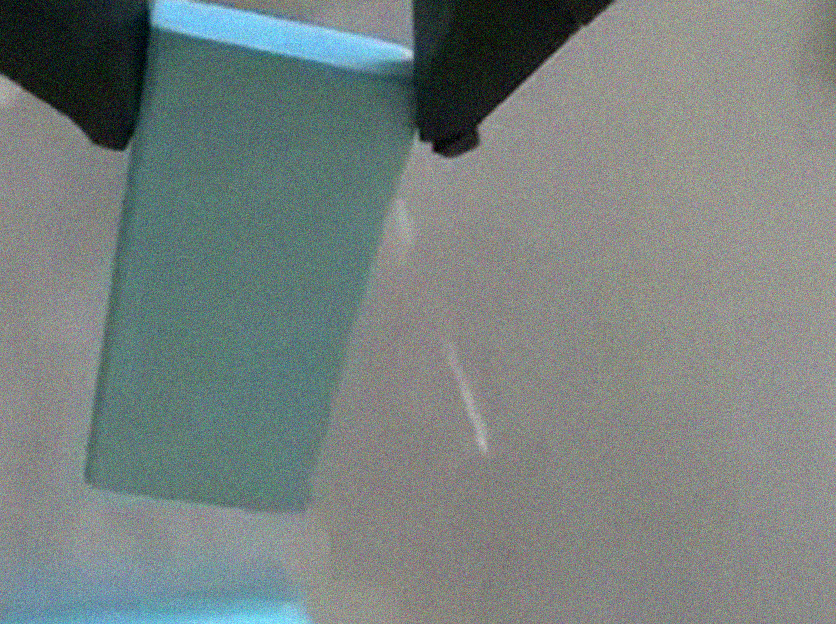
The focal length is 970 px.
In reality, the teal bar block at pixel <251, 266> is 2.9 cm wide.
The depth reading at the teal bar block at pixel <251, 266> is 11.0 cm.
